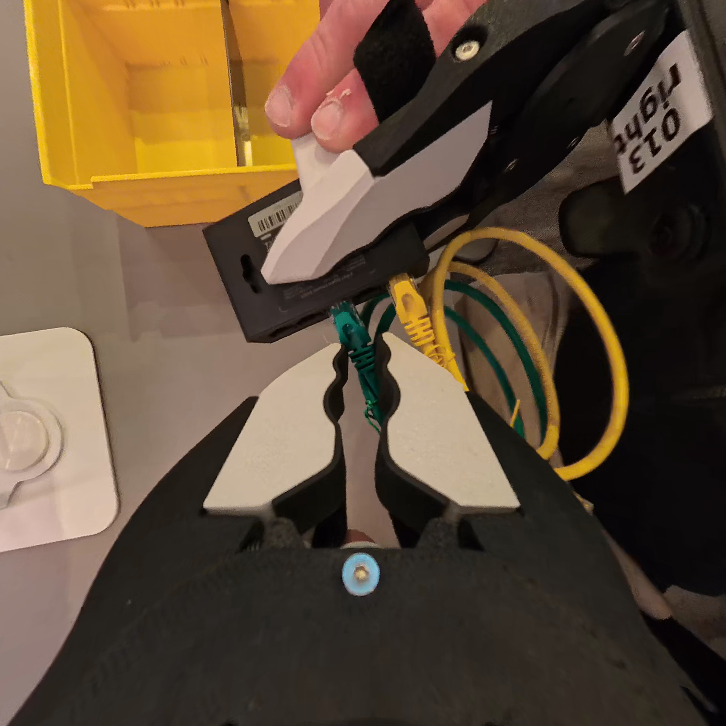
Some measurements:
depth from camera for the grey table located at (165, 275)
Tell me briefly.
Somewhere near 342 mm.
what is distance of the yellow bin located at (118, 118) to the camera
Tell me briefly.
321 mm or so.
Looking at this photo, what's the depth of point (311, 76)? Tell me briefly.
About 99 mm.
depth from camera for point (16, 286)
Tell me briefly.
Roughly 333 mm.
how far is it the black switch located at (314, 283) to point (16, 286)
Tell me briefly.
Around 420 mm, point to point.
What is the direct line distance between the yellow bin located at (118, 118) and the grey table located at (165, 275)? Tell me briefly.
164 mm or so.
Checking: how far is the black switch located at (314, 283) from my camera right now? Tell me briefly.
122 mm from the camera.
